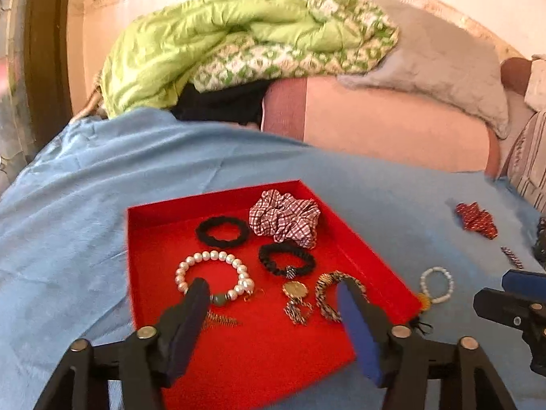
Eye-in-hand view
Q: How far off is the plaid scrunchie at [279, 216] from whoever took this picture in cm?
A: 28.1
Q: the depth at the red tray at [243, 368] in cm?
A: 17.0
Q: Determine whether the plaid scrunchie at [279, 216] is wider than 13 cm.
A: No.
